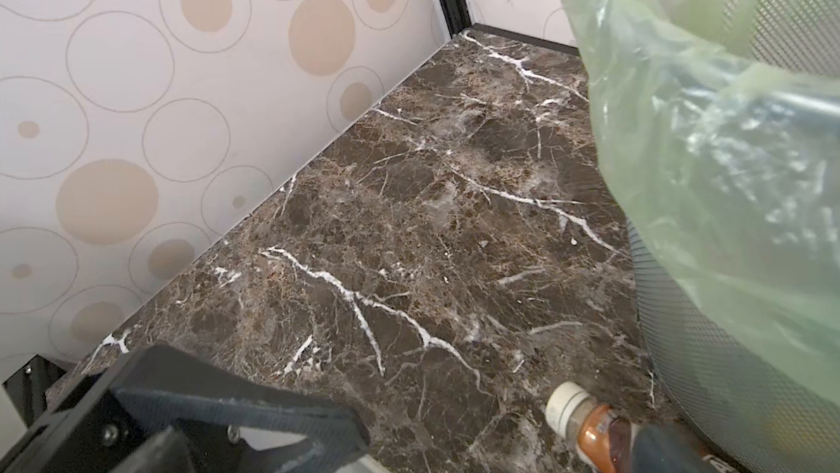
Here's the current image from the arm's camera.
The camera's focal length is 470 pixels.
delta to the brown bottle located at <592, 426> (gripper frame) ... Right by 11.5 centimetres, down by 17.1 centimetres, forward by 13.6 centimetres
